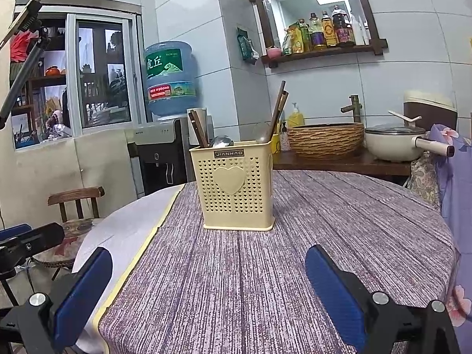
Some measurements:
Question: Any idea how wide the cream perforated utensil holder is? (Unit: cm) Just the number.
Answer: 13.5

Question: Report the depth value at the purple woven cloth at (221, 315). (Unit: cm) Just the number.
Answer: 22.9

Question: Estimate the distance between the camera and the cream perforated utensil holder. (Unit: cm) Just the number.
Answer: 41.4

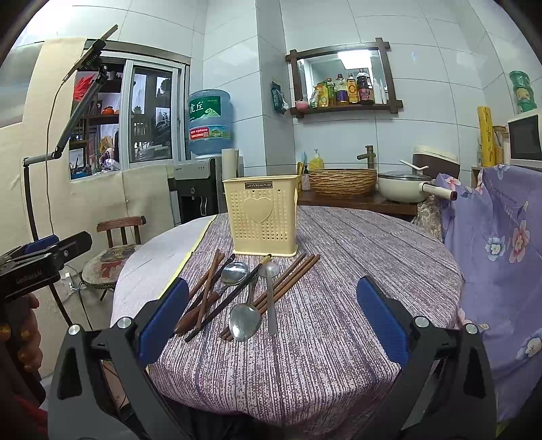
Question: Any idea how wide the cream perforated holder is? (Unit: cm) Just the number.
Answer: 13.4

Question: Report the depth value at the purple striped cloth. (Unit: cm) Just the number.
Answer: 14.5

Question: Estimate the distance between the camera and the cream perforated holder. (Unit: cm) Just the number.
Answer: 39.0

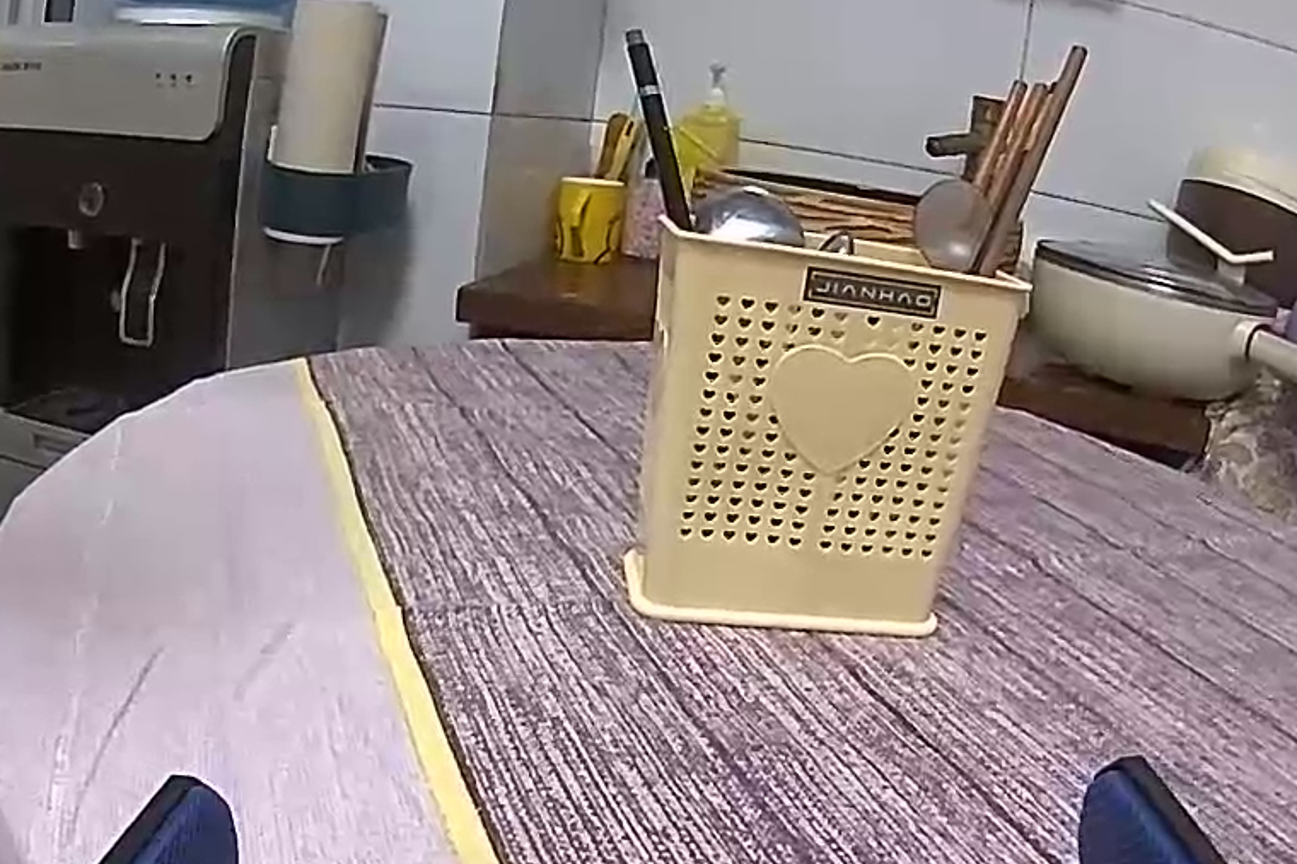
Question: Report the depth value at the cream perforated utensil holder. (Unit: cm) Just the number.
Answer: 39.8

